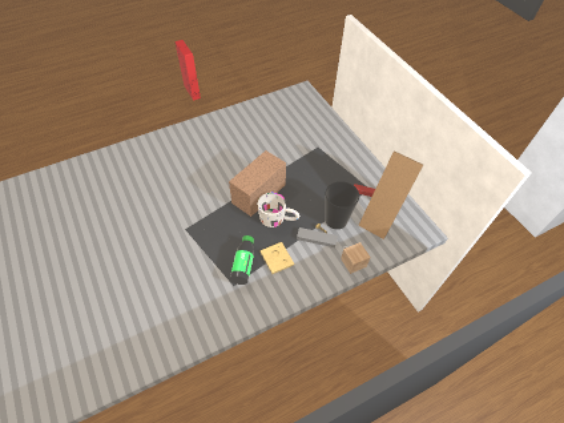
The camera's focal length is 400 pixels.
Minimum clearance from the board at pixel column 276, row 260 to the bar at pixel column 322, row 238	4.2 centimetres
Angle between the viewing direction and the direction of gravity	37°
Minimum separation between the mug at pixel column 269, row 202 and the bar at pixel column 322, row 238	2.2 centimetres
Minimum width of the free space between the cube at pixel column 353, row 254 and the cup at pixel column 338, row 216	7.5 centimetres
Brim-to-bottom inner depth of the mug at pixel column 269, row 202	6.0 centimetres
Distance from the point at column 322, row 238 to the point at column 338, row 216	7.5 centimetres
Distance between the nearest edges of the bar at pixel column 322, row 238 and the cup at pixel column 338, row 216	2.7 centimetres
